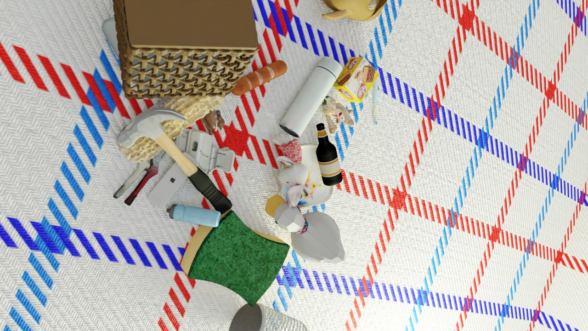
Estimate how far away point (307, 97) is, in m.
1.114
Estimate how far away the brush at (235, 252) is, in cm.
113.1
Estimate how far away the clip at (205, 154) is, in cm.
103.2
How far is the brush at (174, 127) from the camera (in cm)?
94.2
